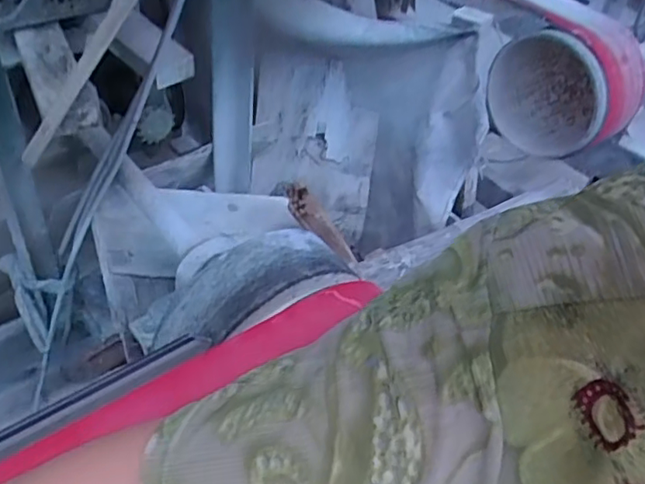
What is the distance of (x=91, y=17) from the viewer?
2.882ft

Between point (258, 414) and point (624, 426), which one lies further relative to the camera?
point (258, 414)

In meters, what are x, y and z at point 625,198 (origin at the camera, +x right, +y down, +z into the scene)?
(0.095, -0.014, 0.194)

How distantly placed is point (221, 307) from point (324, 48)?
96.4 cm

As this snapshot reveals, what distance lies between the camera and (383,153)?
1577mm

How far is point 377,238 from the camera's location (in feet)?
5.598

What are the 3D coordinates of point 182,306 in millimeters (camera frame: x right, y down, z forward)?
(-151, 69, 657)

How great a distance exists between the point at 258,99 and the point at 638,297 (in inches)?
58.21

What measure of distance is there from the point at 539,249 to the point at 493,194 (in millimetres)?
1761

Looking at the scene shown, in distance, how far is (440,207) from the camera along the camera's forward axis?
4.916 ft

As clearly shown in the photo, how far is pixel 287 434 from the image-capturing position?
0.233 meters

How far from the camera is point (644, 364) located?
0.573ft

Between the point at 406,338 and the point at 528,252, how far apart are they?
51mm

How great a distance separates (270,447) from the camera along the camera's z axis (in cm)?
23.5

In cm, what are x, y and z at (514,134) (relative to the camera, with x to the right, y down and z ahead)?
(45.0, -25.3, 143.7)

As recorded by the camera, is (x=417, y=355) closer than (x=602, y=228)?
No

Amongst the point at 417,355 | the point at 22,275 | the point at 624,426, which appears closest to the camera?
the point at 624,426

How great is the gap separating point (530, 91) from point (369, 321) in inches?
52.30

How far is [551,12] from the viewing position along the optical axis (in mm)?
1363

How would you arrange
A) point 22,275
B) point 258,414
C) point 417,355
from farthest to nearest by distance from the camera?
point 22,275, point 258,414, point 417,355

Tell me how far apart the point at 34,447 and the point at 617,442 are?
44.4 cm

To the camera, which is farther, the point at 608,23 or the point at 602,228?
the point at 608,23

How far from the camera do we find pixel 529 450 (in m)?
0.201
